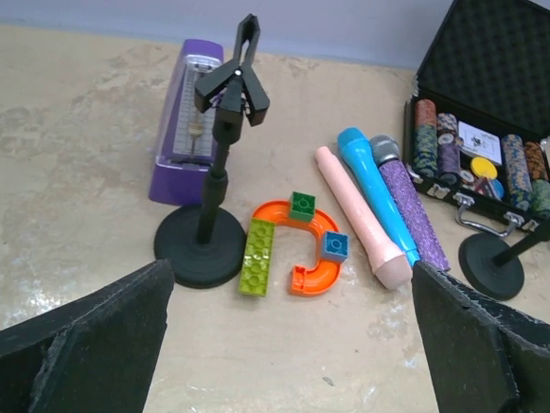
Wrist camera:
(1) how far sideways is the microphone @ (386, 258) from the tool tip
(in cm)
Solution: right 10.2 cm
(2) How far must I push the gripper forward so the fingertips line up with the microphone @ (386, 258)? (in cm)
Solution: 21.2 cm
